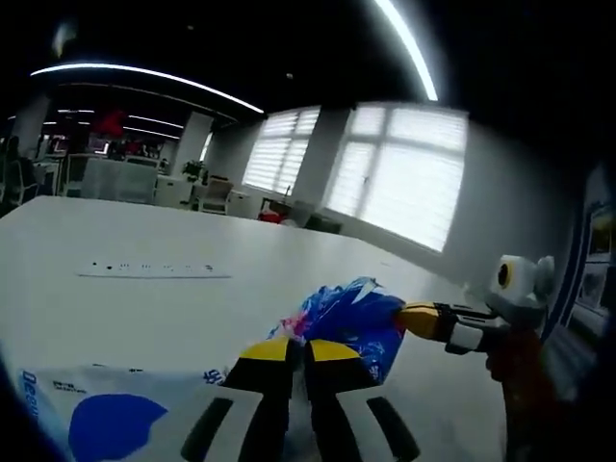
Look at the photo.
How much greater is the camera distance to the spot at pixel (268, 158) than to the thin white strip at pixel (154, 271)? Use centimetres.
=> 357
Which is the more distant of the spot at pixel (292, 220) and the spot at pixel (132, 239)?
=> spot at pixel (292, 220)
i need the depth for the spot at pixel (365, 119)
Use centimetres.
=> 253
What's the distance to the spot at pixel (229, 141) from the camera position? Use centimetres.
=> 483
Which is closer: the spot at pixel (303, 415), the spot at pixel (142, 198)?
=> spot at pixel (303, 415)
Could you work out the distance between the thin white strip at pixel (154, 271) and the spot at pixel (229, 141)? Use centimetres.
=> 568
